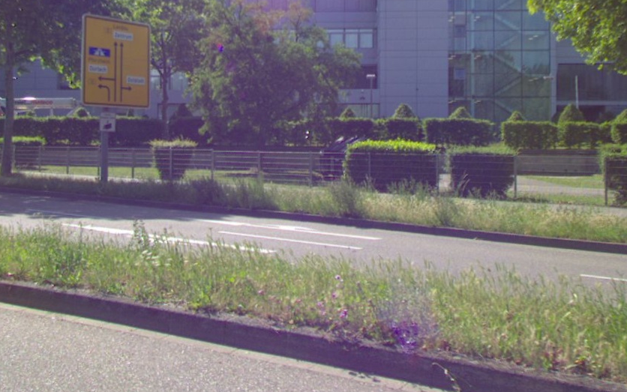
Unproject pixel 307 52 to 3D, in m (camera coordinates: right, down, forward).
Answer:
(-0.29, -6.82, 36.37)

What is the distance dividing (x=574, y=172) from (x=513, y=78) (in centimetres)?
3132

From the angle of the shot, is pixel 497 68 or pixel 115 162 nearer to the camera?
pixel 115 162

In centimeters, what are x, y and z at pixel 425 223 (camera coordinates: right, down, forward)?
(202, 47, 1408)

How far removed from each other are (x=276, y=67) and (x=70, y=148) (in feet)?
57.6

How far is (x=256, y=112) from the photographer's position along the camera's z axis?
38033 mm

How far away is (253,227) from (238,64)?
25502mm

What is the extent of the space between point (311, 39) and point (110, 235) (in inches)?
1166

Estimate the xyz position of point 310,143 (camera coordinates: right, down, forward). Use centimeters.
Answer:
(-26, -315, 4614)

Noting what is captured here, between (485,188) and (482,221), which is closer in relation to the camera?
(482,221)

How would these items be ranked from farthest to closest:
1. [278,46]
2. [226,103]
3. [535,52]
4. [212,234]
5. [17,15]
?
[535,52] → [278,46] → [226,103] → [17,15] → [212,234]

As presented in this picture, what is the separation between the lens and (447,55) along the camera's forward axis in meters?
70.3

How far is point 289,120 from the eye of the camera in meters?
41.0

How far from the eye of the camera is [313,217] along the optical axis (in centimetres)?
1540

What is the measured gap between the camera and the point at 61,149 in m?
46.5

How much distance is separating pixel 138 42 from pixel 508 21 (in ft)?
191

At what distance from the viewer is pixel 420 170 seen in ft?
81.0

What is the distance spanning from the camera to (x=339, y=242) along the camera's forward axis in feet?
40.0

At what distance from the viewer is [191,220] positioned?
51.1ft

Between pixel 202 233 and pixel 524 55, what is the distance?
6659 cm

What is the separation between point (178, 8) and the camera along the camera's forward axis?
167 feet

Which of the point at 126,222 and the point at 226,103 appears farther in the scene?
the point at 226,103

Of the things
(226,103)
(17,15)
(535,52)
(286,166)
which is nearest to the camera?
(17,15)
